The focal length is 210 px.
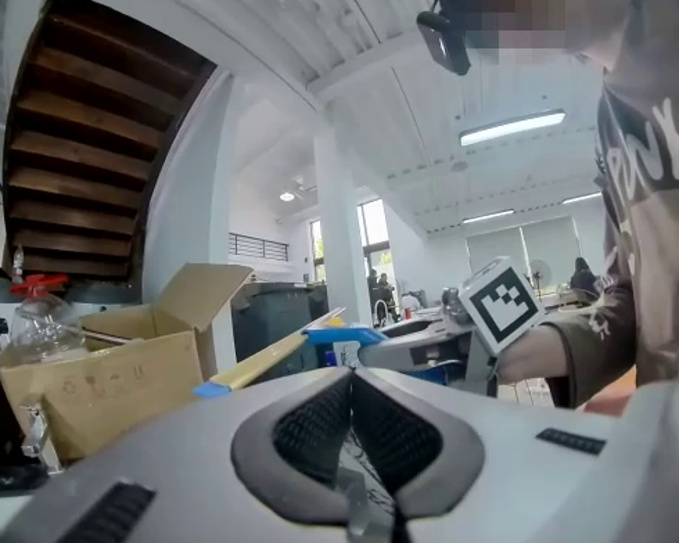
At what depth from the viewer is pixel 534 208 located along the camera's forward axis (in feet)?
12.85

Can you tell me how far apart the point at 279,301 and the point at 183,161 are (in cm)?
130.1

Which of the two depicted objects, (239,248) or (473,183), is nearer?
(473,183)

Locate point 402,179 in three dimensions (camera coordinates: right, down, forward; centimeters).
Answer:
(96.9, -143.1, 299.1)

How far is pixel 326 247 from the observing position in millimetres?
1582

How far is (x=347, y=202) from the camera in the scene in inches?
61.97

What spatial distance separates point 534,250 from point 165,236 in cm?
689.1

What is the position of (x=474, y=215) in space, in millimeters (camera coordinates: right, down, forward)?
(3040, -1265, 4113)

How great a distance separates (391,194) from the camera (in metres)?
3.16

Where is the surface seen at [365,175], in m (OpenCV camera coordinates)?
(0.322, -1.237, 2.519)

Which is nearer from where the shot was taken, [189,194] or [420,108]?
[189,194]

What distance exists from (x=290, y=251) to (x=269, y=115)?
3.49 meters

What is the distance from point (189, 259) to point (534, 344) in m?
1.29

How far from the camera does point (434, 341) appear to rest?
188 mm

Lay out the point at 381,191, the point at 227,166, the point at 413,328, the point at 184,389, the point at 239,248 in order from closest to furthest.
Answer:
the point at 413,328 → the point at 184,389 → the point at 227,166 → the point at 381,191 → the point at 239,248

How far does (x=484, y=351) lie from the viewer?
16.2cm

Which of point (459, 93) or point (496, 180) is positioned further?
point (496, 180)

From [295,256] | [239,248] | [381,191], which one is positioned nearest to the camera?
[381,191]

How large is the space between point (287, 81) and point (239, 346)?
176.4 centimetres

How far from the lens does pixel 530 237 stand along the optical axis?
13.740 ft

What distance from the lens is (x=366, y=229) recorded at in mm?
5313

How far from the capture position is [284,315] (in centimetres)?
120.0

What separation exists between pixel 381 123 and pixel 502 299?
7.940ft
